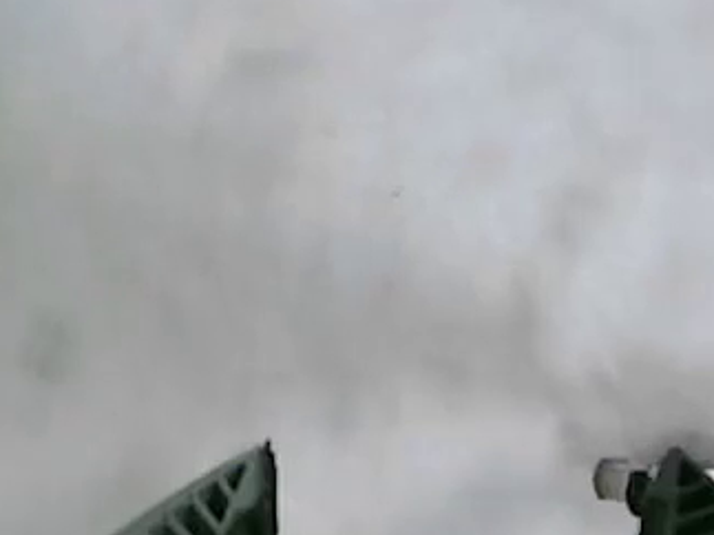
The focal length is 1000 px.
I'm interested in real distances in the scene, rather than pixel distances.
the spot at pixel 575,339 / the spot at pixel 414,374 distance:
2.3 centimeters.
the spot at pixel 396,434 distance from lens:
14.1 centimeters.
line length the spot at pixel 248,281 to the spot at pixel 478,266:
3.2 centimeters.
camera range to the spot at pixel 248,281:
13.9 centimeters.
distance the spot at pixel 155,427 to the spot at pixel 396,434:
3.5 centimeters.
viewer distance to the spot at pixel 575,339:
13.8 centimeters.
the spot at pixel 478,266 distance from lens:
13.8 centimeters.
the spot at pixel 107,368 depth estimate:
14.1 centimeters.
